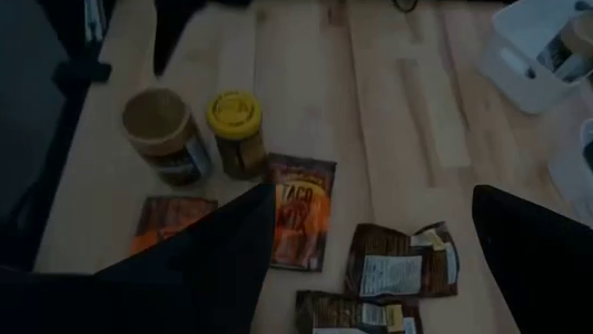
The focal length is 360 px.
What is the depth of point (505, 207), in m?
0.09
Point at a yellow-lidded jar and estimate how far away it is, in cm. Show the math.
Position in the image: (235, 116)
Endpoints: (216, 137), (261, 133)
Span in pixels = √((261 − 216)² + (137 − 133)²) = 45 px
Real span ≈ 4.0 cm
Depth = focal length × real span / span in pixels = 360 × 4.0 / 45 = 32.0 cm
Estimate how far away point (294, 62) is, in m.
0.50
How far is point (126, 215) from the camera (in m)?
0.37
